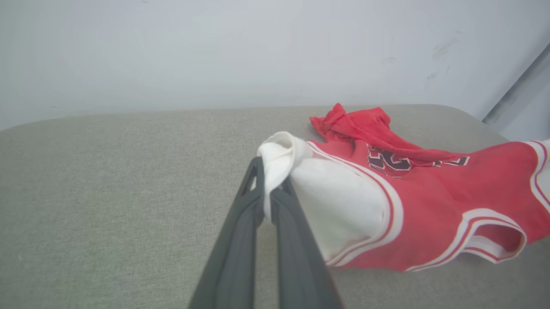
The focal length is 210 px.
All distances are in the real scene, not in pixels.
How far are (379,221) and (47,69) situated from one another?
67.6 cm

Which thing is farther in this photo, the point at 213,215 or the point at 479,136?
the point at 479,136

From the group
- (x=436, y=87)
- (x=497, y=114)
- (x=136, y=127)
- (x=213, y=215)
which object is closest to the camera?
(x=213, y=215)

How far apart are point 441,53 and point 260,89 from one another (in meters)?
0.59

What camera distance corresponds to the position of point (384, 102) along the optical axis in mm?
725

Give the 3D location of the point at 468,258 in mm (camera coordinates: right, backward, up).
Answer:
(236, -237, -134)

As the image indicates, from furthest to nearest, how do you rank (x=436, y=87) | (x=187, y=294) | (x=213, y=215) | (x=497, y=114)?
(x=497, y=114)
(x=436, y=87)
(x=213, y=215)
(x=187, y=294)

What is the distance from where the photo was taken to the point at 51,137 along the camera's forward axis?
317mm

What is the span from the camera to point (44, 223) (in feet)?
0.70

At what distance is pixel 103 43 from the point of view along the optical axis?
0.43 meters

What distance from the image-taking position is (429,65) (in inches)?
26.05

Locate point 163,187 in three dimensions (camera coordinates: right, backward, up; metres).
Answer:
(-0.137, -0.261, -0.050)

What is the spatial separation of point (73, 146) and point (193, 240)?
0.826 ft

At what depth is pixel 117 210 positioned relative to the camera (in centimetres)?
23.3

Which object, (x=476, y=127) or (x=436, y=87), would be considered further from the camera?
(x=436, y=87)

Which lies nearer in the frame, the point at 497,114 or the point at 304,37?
the point at 304,37

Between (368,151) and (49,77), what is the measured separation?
67.7 centimetres

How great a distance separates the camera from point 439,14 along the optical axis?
556 mm

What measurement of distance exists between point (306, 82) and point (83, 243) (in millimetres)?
571

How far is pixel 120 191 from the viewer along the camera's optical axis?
25.2 centimetres

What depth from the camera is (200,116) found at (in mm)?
401

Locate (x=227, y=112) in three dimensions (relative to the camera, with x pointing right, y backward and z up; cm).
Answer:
(-9.2, -41.9, 7.1)

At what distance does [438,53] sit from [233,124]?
698 mm
